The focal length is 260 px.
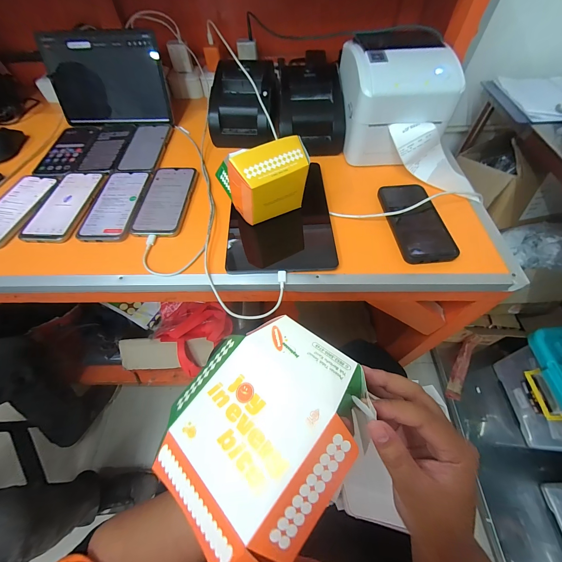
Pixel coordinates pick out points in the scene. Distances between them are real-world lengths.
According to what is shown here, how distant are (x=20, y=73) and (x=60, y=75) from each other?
36.1 cm

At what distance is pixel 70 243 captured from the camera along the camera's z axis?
0.431 m

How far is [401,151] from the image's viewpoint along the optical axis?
0.462 meters

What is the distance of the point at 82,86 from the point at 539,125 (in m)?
1.061

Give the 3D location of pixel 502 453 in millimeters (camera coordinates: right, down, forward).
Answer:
(759, 591, 906)

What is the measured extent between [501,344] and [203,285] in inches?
44.89

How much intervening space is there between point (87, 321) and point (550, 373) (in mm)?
1474

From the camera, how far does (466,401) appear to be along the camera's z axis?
44.76 inches

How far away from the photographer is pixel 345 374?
227mm

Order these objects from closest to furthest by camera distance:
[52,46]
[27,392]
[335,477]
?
[335,477]
[52,46]
[27,392]

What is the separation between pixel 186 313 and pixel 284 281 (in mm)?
679

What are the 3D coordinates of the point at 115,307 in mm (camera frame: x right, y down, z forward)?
(-597, 96, 954)

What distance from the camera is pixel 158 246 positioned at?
1.380 feet

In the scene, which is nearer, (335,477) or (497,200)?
(335,477)

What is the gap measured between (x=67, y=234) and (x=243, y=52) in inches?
23.13

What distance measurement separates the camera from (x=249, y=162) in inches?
13.65

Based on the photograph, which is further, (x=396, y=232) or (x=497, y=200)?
(x=497, y=200)

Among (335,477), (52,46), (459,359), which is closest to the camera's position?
(335,477)

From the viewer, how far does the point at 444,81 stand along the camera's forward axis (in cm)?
41.5

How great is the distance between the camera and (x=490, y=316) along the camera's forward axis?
942 millimetres

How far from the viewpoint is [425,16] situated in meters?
0.618

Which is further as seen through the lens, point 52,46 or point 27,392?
point 27,392

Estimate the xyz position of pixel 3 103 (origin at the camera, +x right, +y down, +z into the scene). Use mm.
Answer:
(-731, -468, 696)
